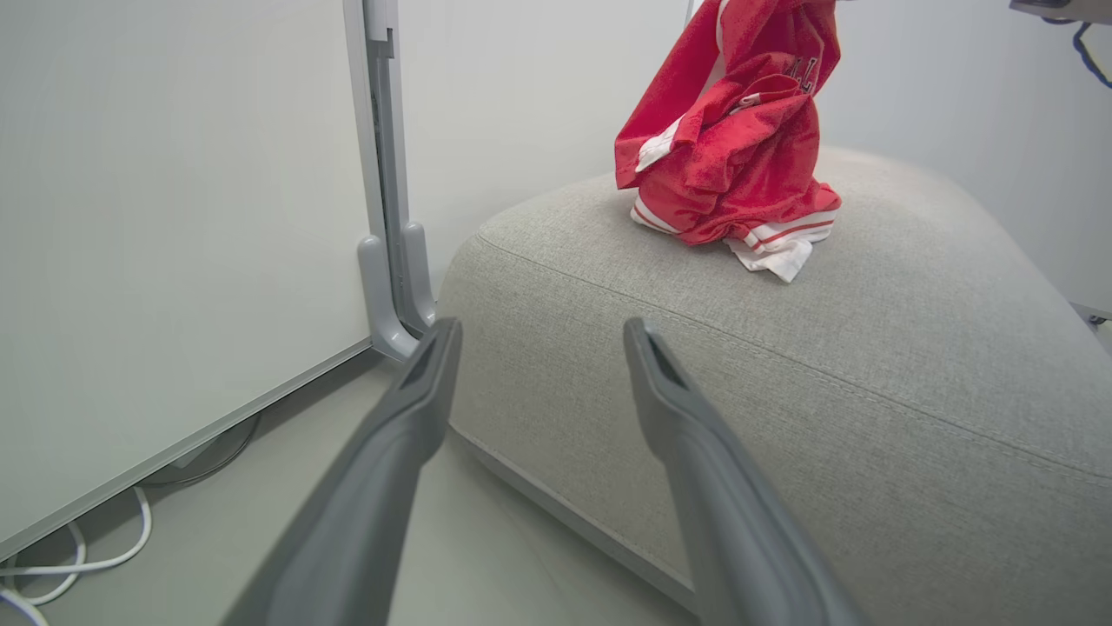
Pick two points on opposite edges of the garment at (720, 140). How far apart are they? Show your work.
Actual span ≈ 15.8 cm
Opposite edges: (616, 140), (818, 140)
Span in the image = 818 − 616 = 202 px
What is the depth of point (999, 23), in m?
0.835
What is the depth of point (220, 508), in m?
0.489
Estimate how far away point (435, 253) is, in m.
0.738
